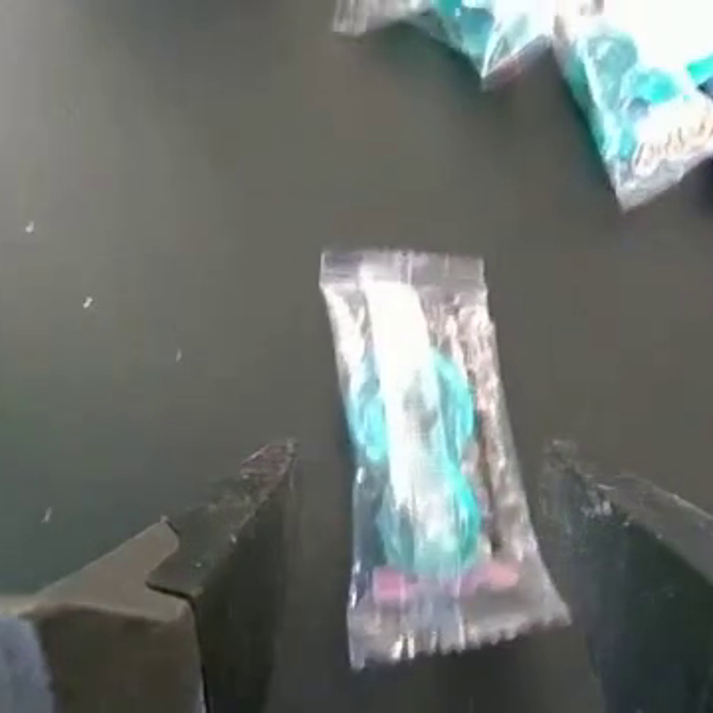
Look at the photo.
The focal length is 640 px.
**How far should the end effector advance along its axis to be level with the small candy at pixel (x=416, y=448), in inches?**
0.6

